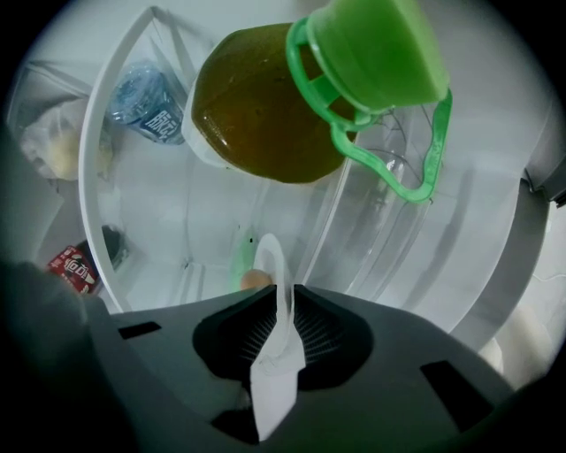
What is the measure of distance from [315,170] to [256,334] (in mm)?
110

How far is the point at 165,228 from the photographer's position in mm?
296

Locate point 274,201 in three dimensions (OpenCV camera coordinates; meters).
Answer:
(-0.022, -0.053, 0.300)

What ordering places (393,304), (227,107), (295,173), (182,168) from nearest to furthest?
(227,107) < (295,173) < (393,304) < (182,168)

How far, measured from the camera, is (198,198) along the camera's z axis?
30.3 cm

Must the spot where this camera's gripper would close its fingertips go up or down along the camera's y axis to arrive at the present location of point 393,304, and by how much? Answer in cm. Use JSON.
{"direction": "down", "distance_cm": 7.0}

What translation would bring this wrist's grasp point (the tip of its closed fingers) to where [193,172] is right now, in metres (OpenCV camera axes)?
(-0.213, -0.178, 0.168)

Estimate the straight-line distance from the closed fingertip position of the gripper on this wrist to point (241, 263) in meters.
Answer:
0.190

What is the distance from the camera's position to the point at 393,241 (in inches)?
5.84

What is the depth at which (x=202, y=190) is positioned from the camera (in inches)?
11.80

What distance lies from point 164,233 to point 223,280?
0.217 meters

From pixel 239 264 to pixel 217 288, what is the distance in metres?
0.123

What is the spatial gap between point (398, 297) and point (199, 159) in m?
0.472

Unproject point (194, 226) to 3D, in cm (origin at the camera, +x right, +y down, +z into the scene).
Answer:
(-24.6, 0.4, 32.4)

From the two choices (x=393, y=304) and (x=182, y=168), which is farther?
(x=182, y=168)

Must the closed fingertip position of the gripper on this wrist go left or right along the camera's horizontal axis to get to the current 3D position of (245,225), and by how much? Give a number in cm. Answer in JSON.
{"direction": "left", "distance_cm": 10.3}

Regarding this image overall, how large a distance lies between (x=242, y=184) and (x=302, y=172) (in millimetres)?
298

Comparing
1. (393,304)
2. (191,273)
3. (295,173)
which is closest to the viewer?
(295,173)

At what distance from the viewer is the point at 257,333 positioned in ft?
0.255

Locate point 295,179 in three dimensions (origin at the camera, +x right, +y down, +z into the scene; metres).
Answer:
(0.006, -0.022, 0.063)

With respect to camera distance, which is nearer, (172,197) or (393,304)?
(393,304)

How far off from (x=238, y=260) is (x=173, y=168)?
0.892 feet

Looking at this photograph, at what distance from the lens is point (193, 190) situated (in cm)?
29.1

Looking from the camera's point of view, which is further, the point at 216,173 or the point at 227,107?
the point at 216,173

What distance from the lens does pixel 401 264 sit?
15.7 centimetres

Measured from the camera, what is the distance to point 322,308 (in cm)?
6.9

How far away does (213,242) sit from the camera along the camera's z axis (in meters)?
0.363
